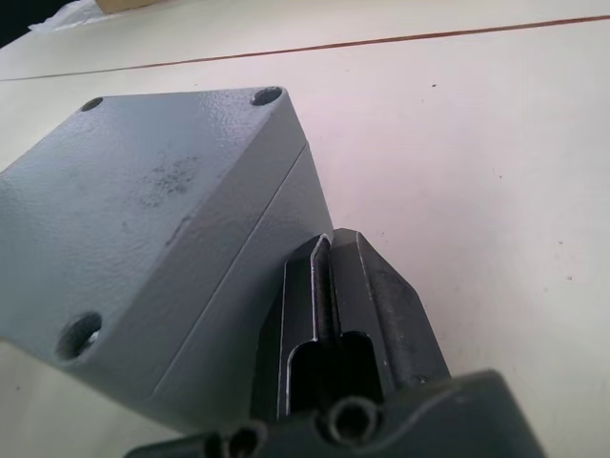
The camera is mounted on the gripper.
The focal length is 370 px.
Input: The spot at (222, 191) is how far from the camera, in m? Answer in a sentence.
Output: The distance between the lens and the spot at (222, 191) is 0.070 meters.
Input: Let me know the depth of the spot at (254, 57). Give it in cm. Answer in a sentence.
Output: The spot at (254, 57) has a depth from the camera of 25.8 centimeters.
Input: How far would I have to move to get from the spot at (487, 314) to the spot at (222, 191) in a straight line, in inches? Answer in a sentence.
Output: The 3D distance between the spot at (487, 314) and the spot at (222, 191) comes to 3.1 inches.
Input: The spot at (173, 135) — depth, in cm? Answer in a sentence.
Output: In camera coordinates, the spot at (173, 135) has a depth of 8.6 centimeters.
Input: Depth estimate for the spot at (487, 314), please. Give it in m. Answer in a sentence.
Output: The depth of the spot at (487, 314) is 0.102 meters.
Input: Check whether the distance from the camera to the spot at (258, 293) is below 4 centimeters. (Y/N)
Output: N
